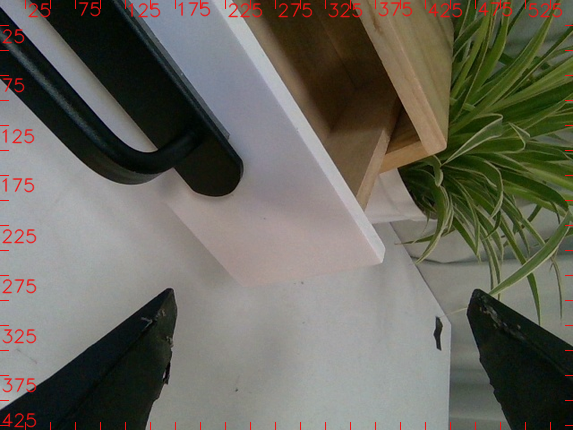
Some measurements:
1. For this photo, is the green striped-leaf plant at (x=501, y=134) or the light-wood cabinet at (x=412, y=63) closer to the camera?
The light-wood cabinet.
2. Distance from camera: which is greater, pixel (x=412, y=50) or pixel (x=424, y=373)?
Pixel (x=424, y=373).
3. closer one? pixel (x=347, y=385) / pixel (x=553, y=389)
Pixel (x=553, y=389).
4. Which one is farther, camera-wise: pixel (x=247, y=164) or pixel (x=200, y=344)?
Pixel (x=200, y=344).
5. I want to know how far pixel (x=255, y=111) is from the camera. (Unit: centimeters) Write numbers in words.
Twelve centimetres.
